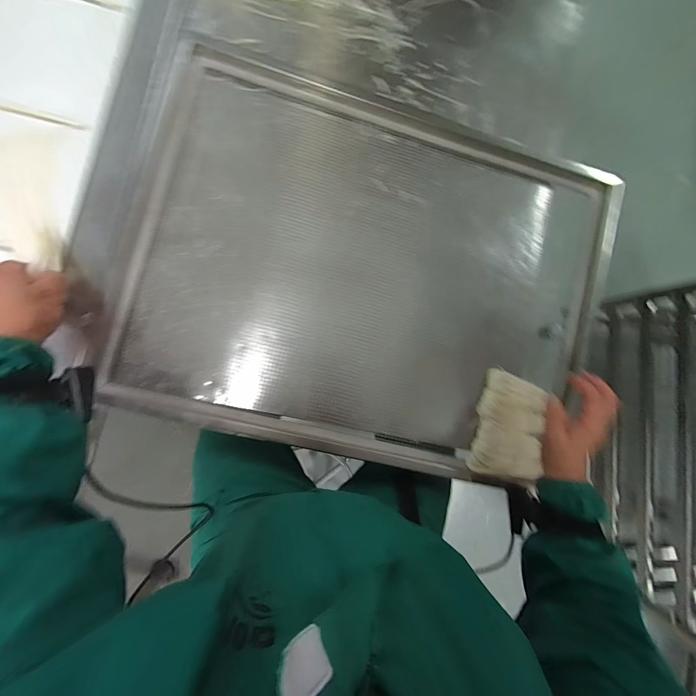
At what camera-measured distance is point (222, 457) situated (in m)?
0.499

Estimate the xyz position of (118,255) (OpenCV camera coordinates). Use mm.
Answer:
(-353, -143, 455)

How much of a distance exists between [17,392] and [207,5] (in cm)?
64.2

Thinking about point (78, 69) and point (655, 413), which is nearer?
point (78, 69)

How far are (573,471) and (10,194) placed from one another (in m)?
0.890

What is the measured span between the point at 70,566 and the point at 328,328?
15.20 inches

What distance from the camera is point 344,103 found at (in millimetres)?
523

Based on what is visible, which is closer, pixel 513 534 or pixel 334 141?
pixel 513 534

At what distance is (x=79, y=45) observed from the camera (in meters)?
0.452

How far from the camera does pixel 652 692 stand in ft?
0.834

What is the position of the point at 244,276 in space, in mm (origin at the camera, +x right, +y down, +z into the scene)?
(-174, -120, 494)

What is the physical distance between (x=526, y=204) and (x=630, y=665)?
2.053ft

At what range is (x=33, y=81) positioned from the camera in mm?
450

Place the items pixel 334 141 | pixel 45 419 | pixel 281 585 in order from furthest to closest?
pixel 334 141, pixel 45 419, pixel 281 585

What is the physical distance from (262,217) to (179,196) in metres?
0.130

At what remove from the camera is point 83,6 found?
0.450m

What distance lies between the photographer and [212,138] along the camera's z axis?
1.568 feet

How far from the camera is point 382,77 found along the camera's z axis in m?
0.528

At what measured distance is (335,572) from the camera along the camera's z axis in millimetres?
277

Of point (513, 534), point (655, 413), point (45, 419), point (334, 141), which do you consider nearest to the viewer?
point (45, 419)

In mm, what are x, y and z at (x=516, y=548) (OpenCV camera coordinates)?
(252, 301, 442)

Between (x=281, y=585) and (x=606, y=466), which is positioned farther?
(x=606, y=466)

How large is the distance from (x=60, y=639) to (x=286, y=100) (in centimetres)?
68.1
